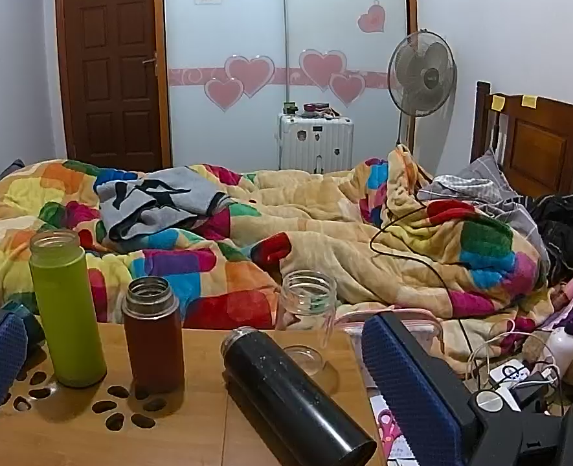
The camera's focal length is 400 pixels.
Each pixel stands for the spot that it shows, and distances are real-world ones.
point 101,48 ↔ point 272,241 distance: 2.53m.
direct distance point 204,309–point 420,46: 1.68m.
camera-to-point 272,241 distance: 0.88m.
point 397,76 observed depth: 1.77m.
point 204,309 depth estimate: 0.71m.
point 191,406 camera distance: 0.40m.
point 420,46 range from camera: 1.75m.
